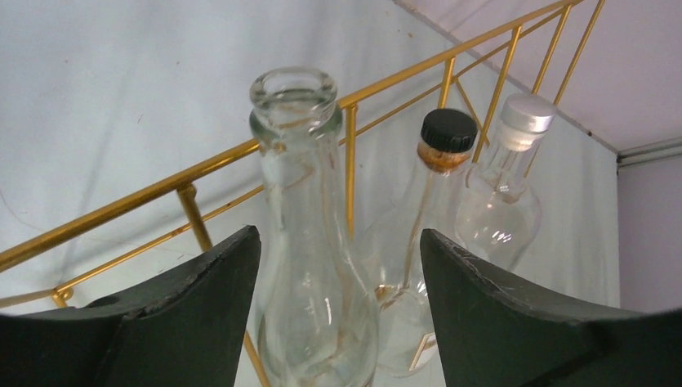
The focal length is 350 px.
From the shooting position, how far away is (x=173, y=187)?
121 mm

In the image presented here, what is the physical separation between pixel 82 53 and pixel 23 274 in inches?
7.22

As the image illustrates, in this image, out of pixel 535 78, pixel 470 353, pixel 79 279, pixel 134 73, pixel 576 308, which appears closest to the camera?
pixel 576 308

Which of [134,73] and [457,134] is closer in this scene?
[457,134]

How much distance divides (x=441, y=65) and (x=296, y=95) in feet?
1.50

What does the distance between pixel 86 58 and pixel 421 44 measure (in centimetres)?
40.0

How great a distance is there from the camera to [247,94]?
1.184 ft

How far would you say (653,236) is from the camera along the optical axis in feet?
2.27

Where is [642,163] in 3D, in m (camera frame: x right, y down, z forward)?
(0.644, -0.065, 0.740)

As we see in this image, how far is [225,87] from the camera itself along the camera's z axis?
35.2 cm

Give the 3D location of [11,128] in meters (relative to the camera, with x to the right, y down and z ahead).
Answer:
(-0.251, -0.049, 0.266)

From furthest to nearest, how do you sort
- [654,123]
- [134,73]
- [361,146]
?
[654,123], [361,146], [134,73]

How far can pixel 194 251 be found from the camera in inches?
12.31

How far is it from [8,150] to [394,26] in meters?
0.43

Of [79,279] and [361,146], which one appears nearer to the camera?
[79,279]

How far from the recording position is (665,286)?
653 millimetres

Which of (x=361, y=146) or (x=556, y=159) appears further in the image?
(x=556, y=159)

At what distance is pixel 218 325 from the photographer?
4.02 inches

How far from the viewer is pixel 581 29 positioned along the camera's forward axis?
491 millimetres

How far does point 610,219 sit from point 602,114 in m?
0.20

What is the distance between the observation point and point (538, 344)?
61 millimetres

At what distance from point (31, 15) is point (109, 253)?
20.3cm

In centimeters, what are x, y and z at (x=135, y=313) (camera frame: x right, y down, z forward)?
(-3.9, 2.3, 6.6)
